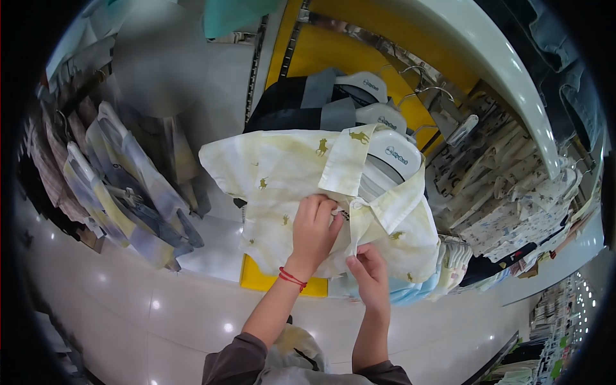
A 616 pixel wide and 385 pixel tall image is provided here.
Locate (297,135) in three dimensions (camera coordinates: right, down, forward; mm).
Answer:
(-21, -80, 231)

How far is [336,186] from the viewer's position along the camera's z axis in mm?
252

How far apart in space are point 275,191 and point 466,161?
56.9 cm

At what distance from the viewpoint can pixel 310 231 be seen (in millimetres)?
290

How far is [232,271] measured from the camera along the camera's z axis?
0.960 metres

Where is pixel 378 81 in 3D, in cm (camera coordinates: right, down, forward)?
(12.3, -23.1, 31.8)

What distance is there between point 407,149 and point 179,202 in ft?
1.581

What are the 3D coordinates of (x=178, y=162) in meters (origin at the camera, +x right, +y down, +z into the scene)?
(-0.354, -0.099, 0.415)

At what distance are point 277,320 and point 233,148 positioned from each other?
0.940 feet

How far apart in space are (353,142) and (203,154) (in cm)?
22.2

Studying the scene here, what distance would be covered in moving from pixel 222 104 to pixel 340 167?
43.9cm

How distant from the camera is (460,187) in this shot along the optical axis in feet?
1.563

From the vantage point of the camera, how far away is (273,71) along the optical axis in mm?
403

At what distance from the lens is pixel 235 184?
30.5 cm

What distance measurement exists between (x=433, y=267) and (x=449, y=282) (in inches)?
23.34

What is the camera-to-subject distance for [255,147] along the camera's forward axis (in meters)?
0.242

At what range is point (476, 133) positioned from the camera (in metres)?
0.400

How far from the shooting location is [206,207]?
2.512 ft
